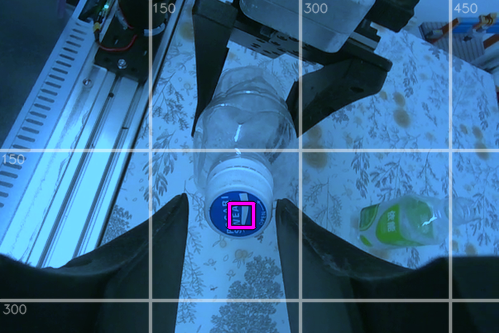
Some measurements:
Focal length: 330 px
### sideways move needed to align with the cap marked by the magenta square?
Right: 4mm

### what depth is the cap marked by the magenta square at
139mm

